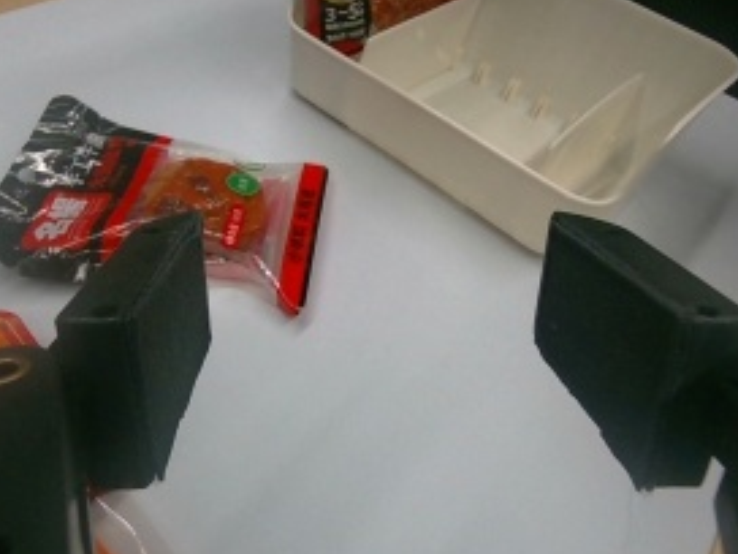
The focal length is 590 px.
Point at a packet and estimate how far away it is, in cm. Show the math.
Location: (101, 177)
Edges: (7, 174), (311, 258)
Size in pixels = sqrt((311 - 7)^2 + (258 - 174)^2) = 315 px
Physical size: about 15.3 cm
Distance from the camera = focal length * physical size / size in pixels = 590 * 15.3 / 315 = 28.7 cm
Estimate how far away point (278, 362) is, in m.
0.258
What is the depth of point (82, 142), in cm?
31.2
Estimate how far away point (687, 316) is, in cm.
7.4
